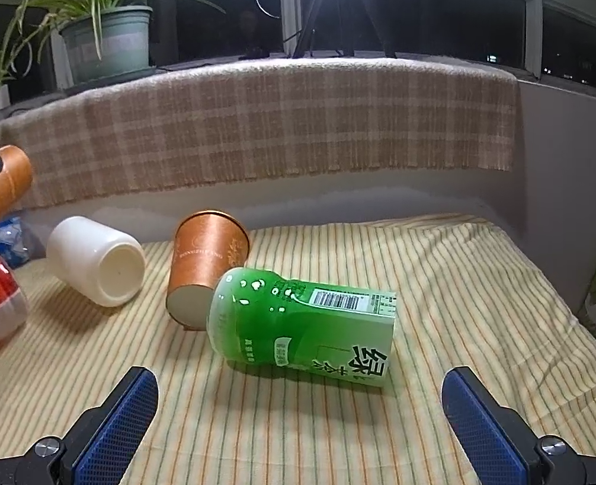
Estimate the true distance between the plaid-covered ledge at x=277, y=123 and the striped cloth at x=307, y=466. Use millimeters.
Approximately 331 millimeters.
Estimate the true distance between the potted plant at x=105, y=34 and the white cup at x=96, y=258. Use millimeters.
Approximately 338 millimeters.
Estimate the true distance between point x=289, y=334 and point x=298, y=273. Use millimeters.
Approximately 135 millimeters.
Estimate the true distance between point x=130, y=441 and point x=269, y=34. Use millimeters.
Approximately 1157 millimeters.
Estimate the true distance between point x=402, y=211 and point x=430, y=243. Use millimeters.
Approximately 96 millimeters.
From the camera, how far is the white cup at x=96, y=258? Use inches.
11.0 inches, roughly.
